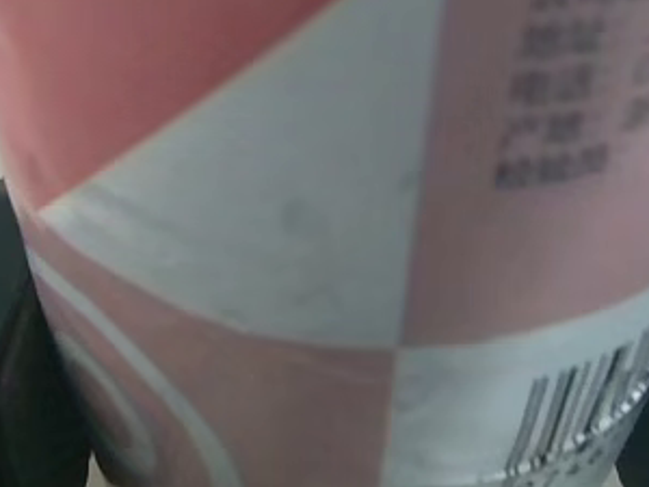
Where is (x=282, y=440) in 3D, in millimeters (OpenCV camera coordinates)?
(-3, 13, 57)

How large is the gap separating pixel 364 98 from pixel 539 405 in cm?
2.5

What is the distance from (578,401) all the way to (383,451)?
0.014 metres

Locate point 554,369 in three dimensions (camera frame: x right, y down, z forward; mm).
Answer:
(14, 8, 57)

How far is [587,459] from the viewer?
0.066 metres

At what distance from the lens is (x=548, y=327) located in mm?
54

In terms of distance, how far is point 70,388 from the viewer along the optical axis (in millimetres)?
70

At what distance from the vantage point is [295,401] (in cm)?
5.5

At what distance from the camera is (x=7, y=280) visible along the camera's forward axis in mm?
66

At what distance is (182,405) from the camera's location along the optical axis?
5.8 centimetres

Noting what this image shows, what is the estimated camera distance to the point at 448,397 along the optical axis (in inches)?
2.18

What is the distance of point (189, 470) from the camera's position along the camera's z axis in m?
0.062

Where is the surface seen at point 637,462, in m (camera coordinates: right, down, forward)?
(0.027, 0.018, 0.078)

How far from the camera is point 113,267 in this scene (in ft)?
0.176
